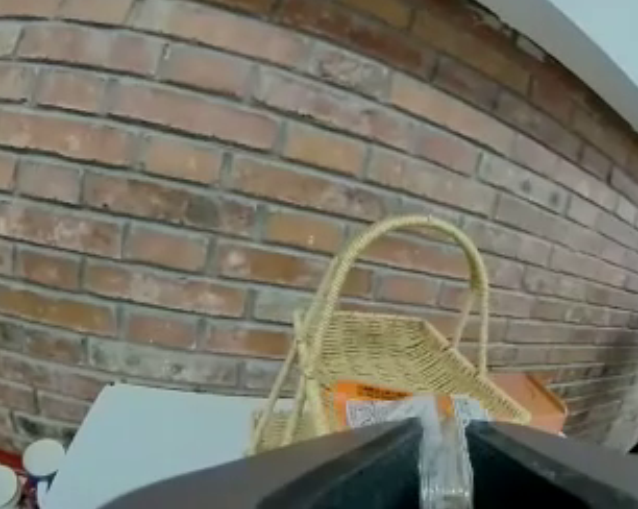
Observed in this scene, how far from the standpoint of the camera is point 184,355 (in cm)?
47.8

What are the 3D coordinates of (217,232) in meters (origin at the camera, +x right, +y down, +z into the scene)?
(-0.137, -0.030, 0.446)

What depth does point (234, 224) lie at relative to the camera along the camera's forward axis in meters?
0.45

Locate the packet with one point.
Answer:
(440, 449)

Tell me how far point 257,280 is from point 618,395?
123.5cm

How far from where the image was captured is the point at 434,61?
1.363ft

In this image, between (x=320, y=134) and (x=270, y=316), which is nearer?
(x=320, y=134)

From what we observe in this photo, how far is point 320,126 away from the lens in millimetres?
428

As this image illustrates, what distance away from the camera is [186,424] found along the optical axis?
0.42m

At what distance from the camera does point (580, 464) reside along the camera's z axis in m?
0.05

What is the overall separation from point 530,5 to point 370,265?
45.1 centimetres

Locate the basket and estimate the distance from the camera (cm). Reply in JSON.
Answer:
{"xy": [378, 353], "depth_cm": 33.0}

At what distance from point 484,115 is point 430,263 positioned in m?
0.27

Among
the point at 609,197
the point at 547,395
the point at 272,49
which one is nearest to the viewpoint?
the point at 272,49

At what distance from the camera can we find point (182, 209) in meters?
0.43

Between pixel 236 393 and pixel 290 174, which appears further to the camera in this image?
pixel 236 393

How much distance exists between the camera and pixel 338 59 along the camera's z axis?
0.41 m

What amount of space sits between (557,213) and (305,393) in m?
0.59

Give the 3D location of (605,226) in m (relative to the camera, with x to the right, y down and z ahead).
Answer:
(0.651, -0.079, 0.525)
